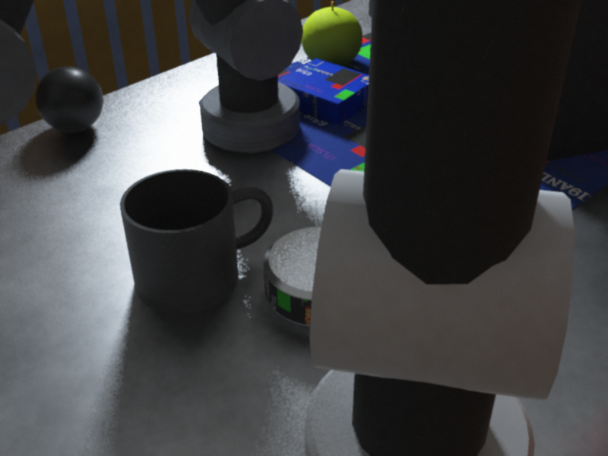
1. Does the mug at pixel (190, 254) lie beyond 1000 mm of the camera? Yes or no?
No.
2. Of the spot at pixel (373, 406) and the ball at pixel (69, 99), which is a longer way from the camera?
ball at pixel (69, 99)
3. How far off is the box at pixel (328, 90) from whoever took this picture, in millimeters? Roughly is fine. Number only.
805
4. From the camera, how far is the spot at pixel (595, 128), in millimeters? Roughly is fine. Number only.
736
